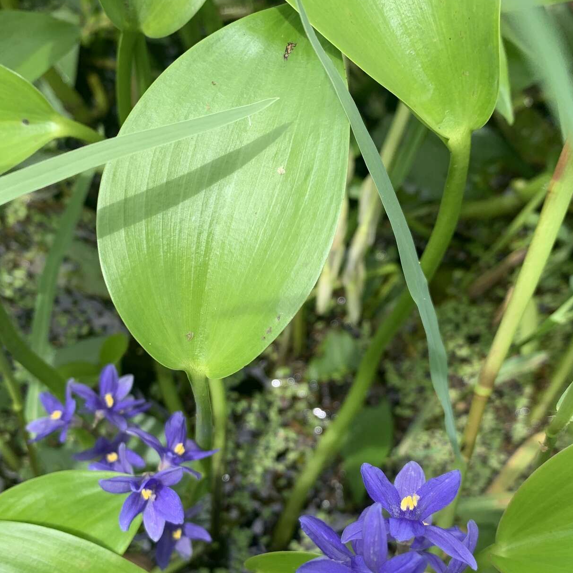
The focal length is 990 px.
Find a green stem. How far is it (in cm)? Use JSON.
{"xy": [377, 348], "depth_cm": 34.4}
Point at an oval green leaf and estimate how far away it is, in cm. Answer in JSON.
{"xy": [226, 199], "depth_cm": 26.1}
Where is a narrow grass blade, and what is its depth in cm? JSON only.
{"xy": [398, 233], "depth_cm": 24.8}
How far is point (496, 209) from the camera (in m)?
0.47
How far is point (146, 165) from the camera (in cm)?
26.2
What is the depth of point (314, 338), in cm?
45.5
